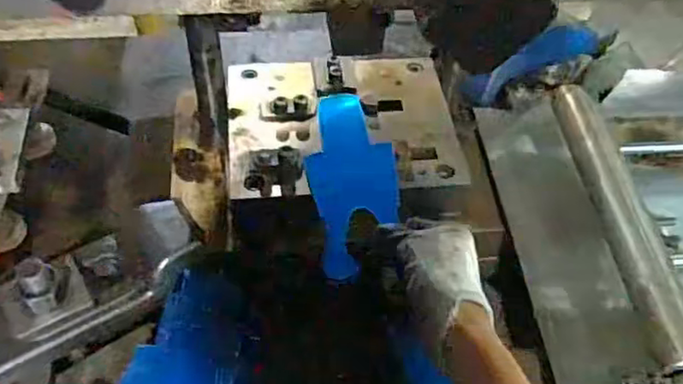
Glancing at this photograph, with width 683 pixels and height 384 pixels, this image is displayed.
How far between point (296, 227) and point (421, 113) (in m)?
0.162

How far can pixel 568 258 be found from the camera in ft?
1.706

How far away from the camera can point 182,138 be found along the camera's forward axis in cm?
59.5

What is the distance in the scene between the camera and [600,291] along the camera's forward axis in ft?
1.652

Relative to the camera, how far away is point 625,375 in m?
0.457

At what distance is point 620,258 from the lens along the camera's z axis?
1.729ft

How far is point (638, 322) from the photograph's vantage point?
487 millimetres

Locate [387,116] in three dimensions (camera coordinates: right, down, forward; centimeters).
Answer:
(4.1, -6.7, 55.6)

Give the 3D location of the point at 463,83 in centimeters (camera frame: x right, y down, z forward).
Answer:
(12.0, -10.7, 61.5)

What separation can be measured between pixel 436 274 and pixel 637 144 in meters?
0.368

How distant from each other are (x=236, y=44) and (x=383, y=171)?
37.1 centimetres

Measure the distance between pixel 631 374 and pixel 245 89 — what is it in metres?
0.396

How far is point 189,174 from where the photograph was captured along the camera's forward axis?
0.567 meters

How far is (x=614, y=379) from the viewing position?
455 millimetres

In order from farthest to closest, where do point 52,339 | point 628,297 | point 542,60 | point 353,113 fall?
point 542,60, point 353,113, point 628,297, point 52,339

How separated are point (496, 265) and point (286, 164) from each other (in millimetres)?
190

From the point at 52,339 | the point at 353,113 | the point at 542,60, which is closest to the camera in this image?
the point at 52,339

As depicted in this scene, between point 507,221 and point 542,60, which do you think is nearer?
point 507,221

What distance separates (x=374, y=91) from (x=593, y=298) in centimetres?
25.7

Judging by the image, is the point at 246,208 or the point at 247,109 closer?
the point at 246,208

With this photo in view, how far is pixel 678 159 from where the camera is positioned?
638 millimetres

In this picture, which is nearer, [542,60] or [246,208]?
[246,208]

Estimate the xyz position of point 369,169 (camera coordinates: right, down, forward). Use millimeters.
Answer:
(23, -18, 512)
